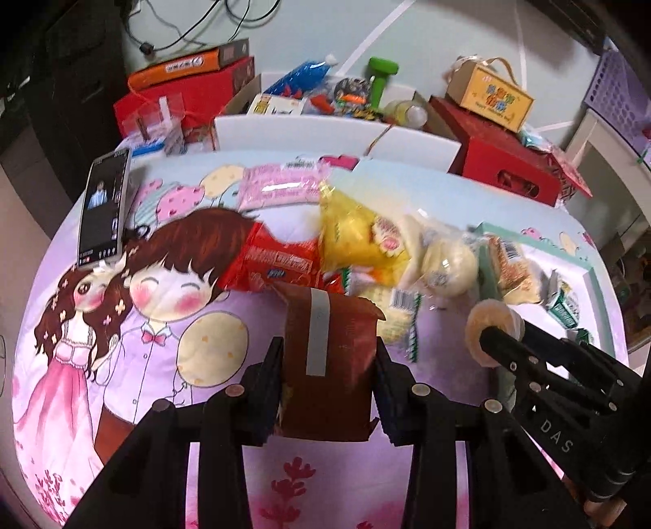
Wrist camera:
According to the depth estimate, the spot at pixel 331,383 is 98 millimetres from the camera.
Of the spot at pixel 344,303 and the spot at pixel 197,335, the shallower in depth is the spot at pixel 344,303.
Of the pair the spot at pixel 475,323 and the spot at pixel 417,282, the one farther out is the spot at pixel 417,282.
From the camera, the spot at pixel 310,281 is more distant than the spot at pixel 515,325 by 65 millimetres.
